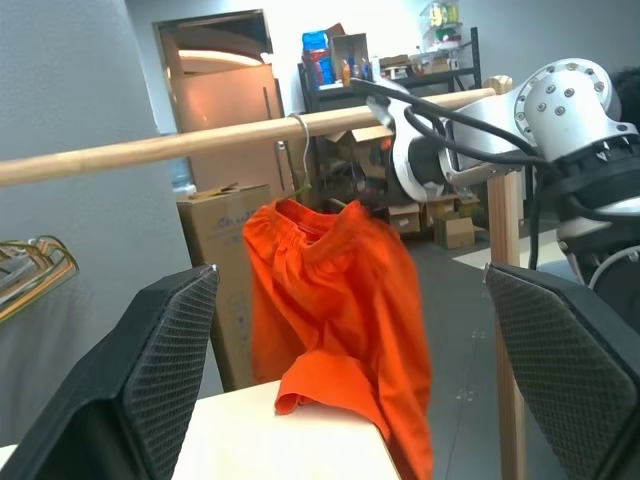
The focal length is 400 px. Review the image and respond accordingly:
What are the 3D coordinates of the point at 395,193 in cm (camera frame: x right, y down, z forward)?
(6.5, -4.3, 34.2)

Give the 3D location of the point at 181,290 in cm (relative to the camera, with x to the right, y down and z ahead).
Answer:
(-2.9, 1.0, 8.2)

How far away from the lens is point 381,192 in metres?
0.354

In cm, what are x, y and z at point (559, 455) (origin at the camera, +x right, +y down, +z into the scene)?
(4.6, 4.1, 7.6)

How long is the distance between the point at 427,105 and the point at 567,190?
0.116 m

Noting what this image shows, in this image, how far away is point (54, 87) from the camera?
64.9 cm

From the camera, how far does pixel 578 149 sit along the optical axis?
248 millimetres

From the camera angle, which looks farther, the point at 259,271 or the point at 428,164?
the point at 259,271

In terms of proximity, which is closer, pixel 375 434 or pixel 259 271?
pixel 375 434

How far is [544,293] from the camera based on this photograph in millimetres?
79

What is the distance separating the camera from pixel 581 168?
248mm

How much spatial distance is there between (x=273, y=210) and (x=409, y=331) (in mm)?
239

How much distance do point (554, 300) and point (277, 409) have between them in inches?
15.44

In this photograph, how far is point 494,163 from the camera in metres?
0.280

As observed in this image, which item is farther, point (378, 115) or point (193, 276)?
point (378, 115)

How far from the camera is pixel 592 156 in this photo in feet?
0.798

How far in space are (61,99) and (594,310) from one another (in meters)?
0.798

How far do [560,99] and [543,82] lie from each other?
0.020 m

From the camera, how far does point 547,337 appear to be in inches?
3.05

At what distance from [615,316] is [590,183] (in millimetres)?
210

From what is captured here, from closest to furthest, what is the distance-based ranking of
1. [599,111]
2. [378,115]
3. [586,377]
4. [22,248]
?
[586,377] < [599,111] < [378,115] < [22,248]

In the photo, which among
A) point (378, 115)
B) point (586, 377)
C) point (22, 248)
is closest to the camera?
point (586, 377)

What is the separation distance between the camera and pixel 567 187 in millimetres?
248
